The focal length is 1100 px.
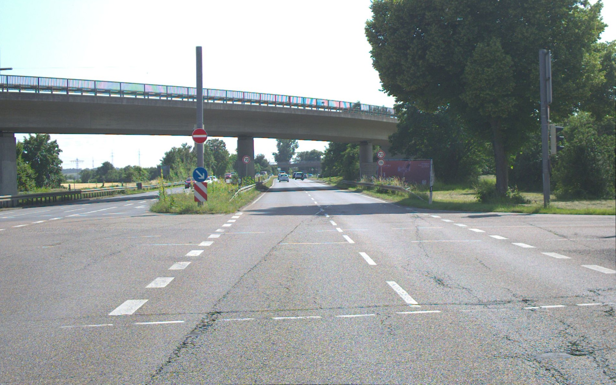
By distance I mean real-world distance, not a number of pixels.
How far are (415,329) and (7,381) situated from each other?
433cm

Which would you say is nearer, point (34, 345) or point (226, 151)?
point (34, 345)

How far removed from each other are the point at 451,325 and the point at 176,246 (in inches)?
508

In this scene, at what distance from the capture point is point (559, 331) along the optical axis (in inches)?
418

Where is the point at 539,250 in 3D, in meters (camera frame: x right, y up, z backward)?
(4.60, -1.21, -21.60)

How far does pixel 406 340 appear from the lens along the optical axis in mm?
10060

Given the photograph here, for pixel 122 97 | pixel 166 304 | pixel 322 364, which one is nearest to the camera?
pixel 322 364

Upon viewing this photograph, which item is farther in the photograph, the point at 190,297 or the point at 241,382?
the point at 190,297

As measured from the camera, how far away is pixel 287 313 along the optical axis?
1194 centimetres

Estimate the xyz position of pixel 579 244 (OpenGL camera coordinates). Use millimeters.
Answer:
(5808, -1185, -23372)

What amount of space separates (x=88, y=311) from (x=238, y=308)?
167 cm

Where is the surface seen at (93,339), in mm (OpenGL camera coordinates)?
(-1954, -1379, -10130)

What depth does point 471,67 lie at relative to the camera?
5166 centimetres

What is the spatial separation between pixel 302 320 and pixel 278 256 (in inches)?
353

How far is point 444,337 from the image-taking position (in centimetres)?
1022

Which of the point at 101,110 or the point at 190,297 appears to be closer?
the point at 190,297

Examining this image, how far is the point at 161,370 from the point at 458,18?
44.6m

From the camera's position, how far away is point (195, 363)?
28.8 ft

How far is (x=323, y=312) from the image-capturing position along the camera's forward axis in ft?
39.6

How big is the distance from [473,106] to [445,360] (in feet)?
153

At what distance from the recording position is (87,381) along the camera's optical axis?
8.04 meters

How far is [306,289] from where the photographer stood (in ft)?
47.4

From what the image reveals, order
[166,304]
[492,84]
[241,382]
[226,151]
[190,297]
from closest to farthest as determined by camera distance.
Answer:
1. [241,382]
2. [166,304]
3. [190,297]
4. [226,151]
5. [492,84]
